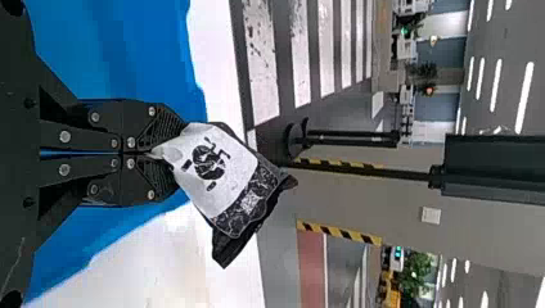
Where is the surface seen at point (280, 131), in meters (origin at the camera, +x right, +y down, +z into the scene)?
(0.068, -0.184, 2.386)

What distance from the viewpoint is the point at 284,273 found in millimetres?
2694

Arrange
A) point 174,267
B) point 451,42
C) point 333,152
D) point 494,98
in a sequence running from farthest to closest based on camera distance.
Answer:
1. point 451,42
2. point 494,98
3. point 333,152
4. point 174,267

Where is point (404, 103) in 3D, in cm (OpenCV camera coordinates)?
(484.5, -183.9, 1022.0)

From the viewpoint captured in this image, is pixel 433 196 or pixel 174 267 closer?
pixel 174 267

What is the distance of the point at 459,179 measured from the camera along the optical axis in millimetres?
1316

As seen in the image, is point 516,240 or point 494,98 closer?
point 516,240

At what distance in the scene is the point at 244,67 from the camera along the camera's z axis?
1835mm

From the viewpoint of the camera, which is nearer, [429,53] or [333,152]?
[333,152]

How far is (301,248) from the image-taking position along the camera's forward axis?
9.952 feet

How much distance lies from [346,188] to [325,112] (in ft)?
4.119

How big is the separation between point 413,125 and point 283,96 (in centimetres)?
1041.3

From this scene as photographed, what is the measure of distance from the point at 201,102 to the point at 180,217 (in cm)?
18.2

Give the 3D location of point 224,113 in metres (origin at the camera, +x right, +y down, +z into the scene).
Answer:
(-0.083, -0.068, 0.477)

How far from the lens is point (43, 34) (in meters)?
0.249

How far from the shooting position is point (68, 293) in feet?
0.907

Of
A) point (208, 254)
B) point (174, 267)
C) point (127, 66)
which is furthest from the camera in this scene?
point (208, 254)

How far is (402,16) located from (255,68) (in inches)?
332.26

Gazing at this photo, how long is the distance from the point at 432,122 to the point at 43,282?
40.867 ft

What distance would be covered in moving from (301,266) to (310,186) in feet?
3.518

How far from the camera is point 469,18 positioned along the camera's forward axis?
31.053ft

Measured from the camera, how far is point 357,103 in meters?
4.937

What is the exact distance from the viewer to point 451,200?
206.0 centimetres
